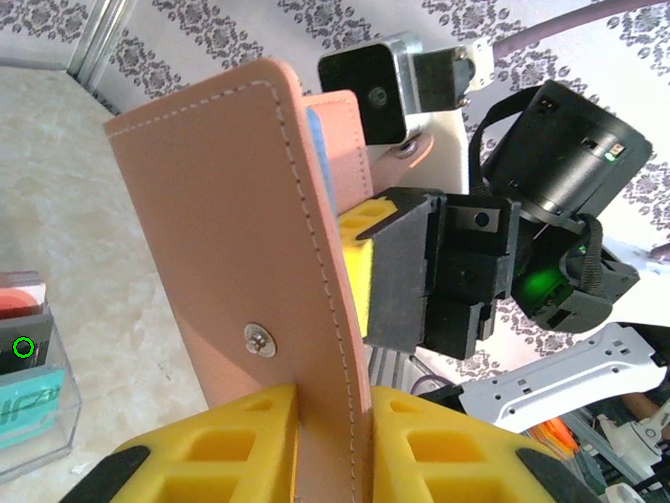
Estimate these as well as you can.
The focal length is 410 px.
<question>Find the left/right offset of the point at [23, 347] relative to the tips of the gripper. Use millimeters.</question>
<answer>left: 219mm</answer>
